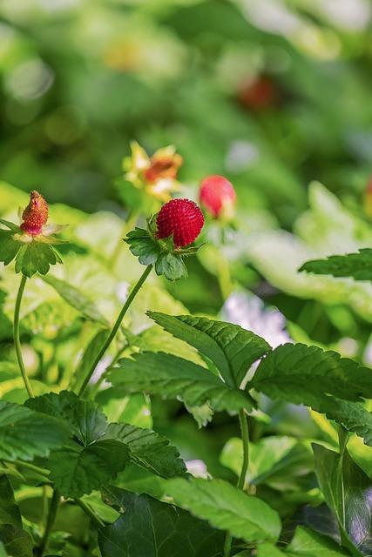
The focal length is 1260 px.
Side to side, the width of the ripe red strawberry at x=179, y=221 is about 1.1cm.
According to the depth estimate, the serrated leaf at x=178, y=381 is 27.0cm from the camera.
